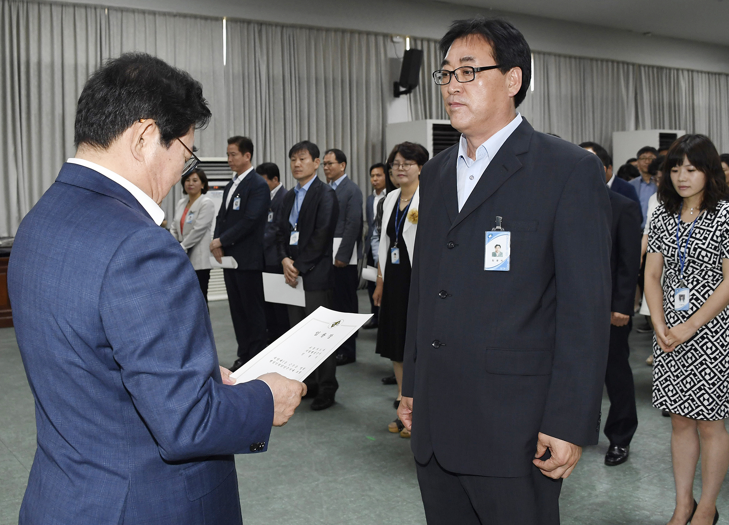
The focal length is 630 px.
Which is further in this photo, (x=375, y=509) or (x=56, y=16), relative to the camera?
(x=56, y=16)

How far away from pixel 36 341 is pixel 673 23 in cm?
1219

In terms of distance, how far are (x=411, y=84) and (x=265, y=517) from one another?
7.62 m

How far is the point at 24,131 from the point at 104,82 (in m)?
7.26

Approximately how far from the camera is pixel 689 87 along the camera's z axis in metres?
12.5

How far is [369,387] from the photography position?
4449 millimetres

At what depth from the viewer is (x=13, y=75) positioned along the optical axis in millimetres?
7184

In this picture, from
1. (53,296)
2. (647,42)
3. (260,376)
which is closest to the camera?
(53,296)

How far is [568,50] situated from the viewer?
35.6 ft

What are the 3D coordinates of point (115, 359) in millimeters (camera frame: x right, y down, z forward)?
(-377, 147, 960)

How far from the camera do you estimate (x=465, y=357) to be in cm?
143

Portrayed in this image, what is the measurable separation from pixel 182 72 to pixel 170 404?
22.6 inches

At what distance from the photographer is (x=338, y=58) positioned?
354 inches

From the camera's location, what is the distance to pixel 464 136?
1577 mm

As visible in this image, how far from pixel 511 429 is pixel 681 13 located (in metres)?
11.0

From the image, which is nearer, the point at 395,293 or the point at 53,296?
the point at 53,296

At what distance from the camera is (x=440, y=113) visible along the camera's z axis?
32.3 ft

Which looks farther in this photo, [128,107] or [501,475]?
[501,475]

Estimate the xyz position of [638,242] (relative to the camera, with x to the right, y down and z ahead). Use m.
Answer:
(1.34, -0.10, 3.11)

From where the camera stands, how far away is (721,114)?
13.0 m

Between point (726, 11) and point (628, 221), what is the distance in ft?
30.3

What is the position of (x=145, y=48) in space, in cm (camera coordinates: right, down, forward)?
(-266, -261, 773)

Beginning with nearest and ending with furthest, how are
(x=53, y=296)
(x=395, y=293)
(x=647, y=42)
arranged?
(x=53, y=296)
(x=395, y=293)
(x=647, y=42)
